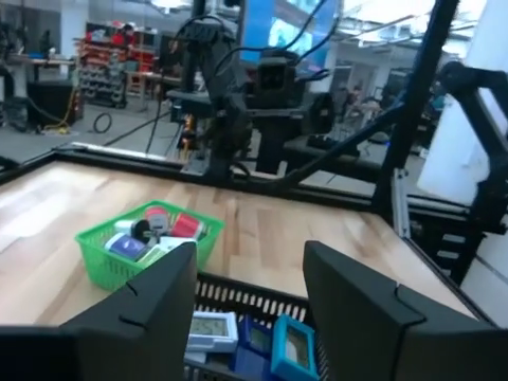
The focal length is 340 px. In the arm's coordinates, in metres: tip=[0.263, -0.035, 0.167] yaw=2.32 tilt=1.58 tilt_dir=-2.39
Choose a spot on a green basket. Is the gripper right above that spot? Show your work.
Green basket: at (109, 264)
Going straight down, the gripper lands: below the image
Gap right in the image ~ -0.102 m
Gap up in the image ~ 0.205 m
Image right, in the arm's axes = (cos(yaw), sin(yaw)) = (cos(2.32), sin(2.32)) = (-0.681, 0.732)
Image up, in the arm's axes = (-sin(yaw), cos(yaw)) = (-0.732, -0.681)
Move = gap right * image right + gap up * image up = -0.102 * (-0.681, 0.732) + 0.205 * (-0.732, -0.681) = (-0.081, -0.214) m
Goal = tip + move = (0.263, -0.035) + (-0.081, -0.214) = (0.182, -0.249) m
Length of the move = sqrt((-0.081)**2 + (-0.214)**2) = 0.229 m
Lined up (within 0.02 m)? 0.229 >= 0.02, so no
